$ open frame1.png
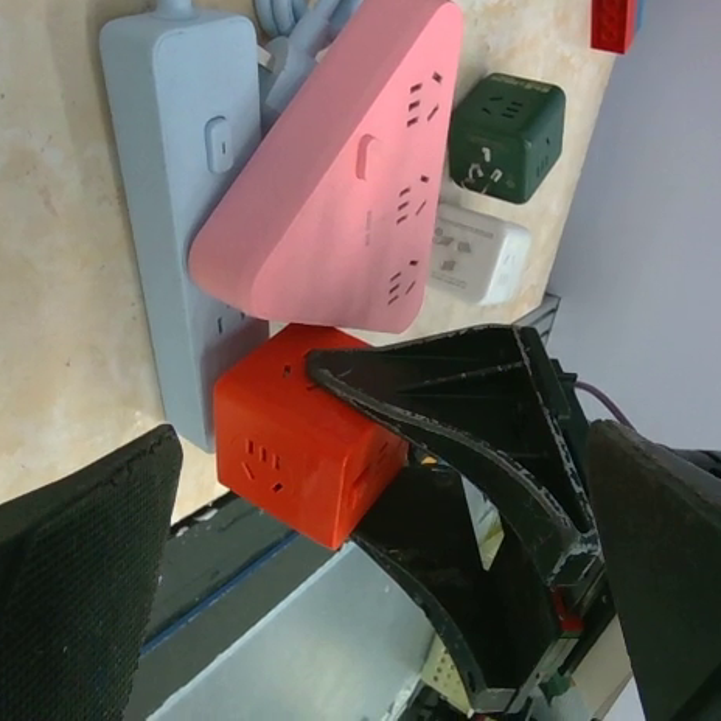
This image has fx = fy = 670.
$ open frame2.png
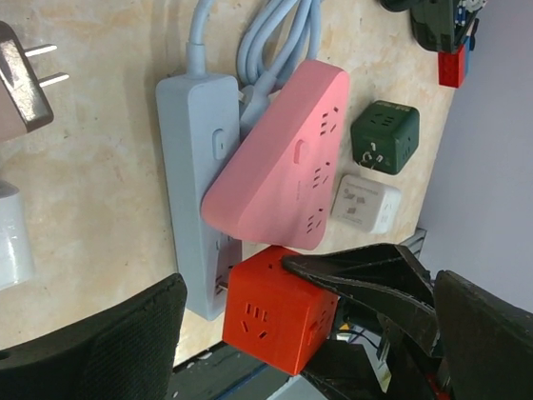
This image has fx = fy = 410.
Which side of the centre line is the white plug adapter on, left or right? Right
